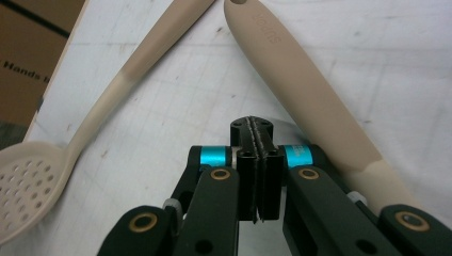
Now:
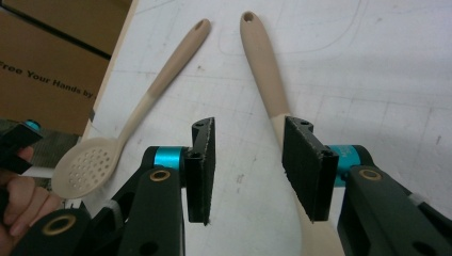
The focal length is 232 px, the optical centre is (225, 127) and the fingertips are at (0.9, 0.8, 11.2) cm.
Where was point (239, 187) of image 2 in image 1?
out of view
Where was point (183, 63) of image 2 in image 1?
[188, 25]
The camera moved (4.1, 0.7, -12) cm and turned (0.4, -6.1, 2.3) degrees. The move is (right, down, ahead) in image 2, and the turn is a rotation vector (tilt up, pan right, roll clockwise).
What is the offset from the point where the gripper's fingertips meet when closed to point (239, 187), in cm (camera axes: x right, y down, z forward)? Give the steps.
Match in image 1: out of view, so can't triangulate
Estimated depth ≈ 19.1 cm
Right of the camera = (x − centre x) × depth / focal length = (239 − 225) × 19.1 / 232 = 1.2 cm
Down from the camera = (y − centre y) × depth / focal length = (187 − 127) × 19.1 / 232 = 4.9 cm
From the fingertips = (right, down, depth) − fingertips = (1.2, 4.9, 19.1) − (0.9, 0.8, 11.2) = (0.3, 4.1, 7.9) cm
If I closed now, would that point be between the fingertips? no
